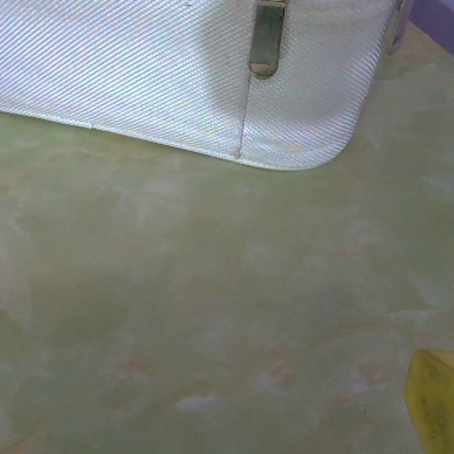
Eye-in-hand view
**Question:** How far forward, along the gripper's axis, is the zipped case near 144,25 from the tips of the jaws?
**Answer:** Around 127 millimetres forward.

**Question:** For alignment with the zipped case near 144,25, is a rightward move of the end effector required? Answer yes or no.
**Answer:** no

